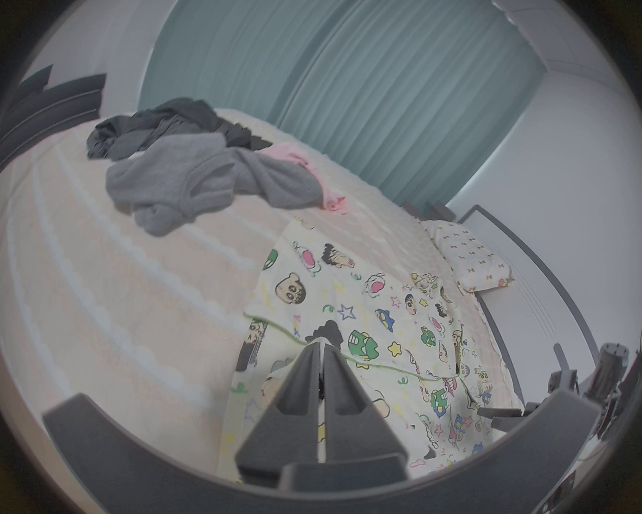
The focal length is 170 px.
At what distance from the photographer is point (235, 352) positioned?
0.142 metres

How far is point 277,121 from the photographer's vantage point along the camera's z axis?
3.619 ft

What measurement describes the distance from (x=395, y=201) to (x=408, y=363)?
1581 millimetres

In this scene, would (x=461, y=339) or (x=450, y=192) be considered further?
(x=450, y=192)

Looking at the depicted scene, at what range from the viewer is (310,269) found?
260 mm

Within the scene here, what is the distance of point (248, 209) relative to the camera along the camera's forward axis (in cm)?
29.9

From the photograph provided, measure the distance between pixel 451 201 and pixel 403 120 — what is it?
2.963ft

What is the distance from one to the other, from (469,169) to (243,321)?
2.022m

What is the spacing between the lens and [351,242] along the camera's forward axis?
15.69 inches

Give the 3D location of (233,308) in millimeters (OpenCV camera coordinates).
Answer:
(-95, 55, 172)

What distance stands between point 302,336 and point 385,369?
4.78 inches

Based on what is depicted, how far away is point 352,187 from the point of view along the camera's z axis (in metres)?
0.820

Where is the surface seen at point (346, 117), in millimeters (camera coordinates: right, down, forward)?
(190, -1050, 1075)

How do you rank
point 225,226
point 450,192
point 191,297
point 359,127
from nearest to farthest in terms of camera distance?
point 191,297, point 225,226, point 359,127, point 450,192

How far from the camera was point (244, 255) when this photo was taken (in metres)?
0.228

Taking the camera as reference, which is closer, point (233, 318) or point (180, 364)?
point (180, 364)

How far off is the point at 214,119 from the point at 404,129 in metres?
1.356

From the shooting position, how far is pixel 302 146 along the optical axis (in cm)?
93.6

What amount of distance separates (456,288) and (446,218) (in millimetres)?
882

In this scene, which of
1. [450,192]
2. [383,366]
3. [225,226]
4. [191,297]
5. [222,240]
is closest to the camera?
[191,297]

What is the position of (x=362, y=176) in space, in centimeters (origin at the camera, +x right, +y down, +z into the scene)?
(35.3, -69.2, 137.3)

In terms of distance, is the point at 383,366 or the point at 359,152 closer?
the point at 383,366

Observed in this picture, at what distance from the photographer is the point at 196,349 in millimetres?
125
